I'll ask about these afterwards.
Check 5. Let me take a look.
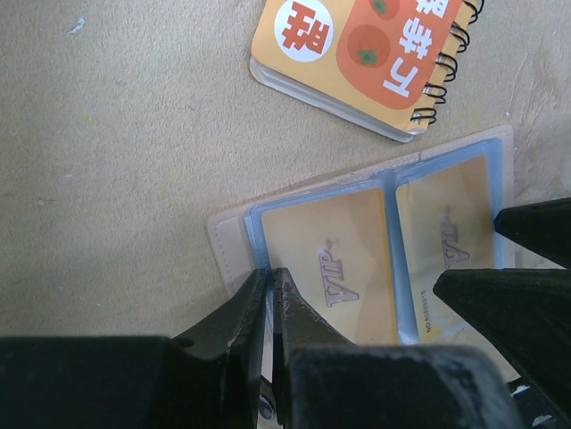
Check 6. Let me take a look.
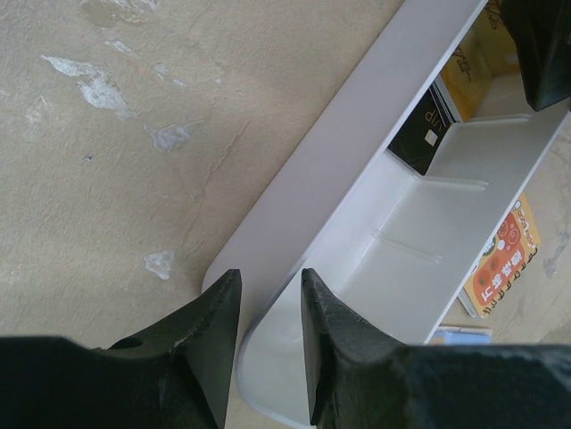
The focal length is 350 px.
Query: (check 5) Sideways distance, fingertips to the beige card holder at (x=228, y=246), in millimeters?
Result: Left by 18 mm.
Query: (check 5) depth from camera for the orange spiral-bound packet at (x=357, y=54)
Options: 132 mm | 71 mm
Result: 132 mm
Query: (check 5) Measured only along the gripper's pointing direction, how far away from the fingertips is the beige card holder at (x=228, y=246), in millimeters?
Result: 8 mm.
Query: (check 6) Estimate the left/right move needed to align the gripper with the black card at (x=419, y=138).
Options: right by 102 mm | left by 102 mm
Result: right by 102 mm
